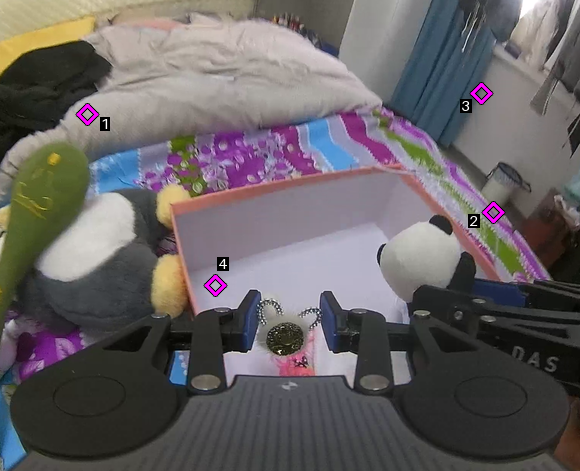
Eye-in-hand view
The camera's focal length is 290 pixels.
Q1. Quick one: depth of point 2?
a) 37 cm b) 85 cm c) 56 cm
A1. c) 56 cm

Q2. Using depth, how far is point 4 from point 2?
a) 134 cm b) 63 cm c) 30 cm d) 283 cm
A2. b) 63 cm

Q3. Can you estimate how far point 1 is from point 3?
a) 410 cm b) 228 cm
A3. b) 228 cm

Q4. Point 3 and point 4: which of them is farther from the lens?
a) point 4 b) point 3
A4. b) point 3

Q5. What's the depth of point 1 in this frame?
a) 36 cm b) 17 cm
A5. a) 36 cm

